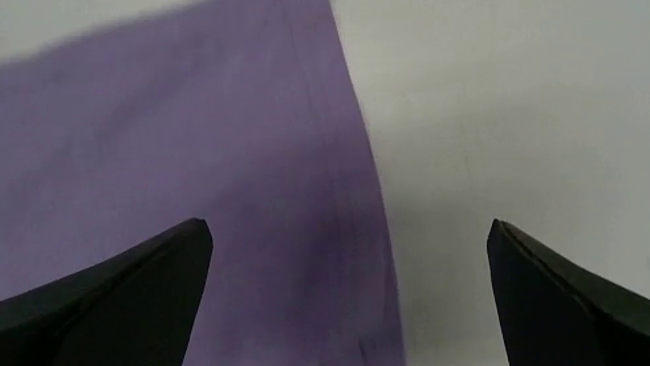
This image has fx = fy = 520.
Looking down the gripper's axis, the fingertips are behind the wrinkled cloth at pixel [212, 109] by 8.6 cm.
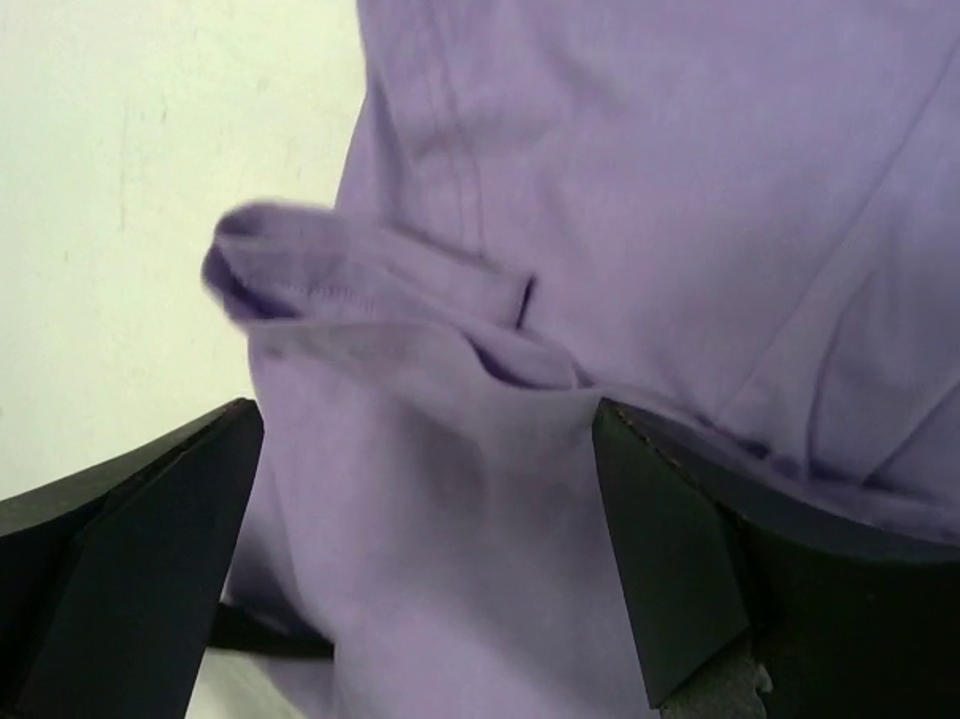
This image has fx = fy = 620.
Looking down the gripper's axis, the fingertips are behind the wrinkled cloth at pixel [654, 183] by 5.5 cm.
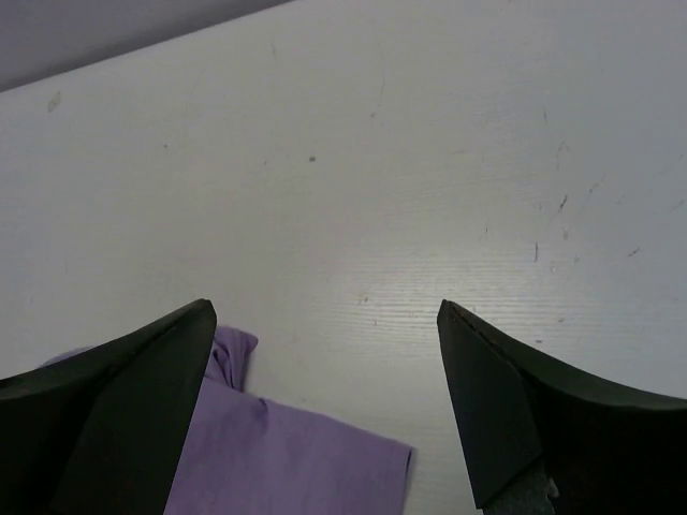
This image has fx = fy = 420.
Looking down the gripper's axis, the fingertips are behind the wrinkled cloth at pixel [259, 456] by 1.6 cm.
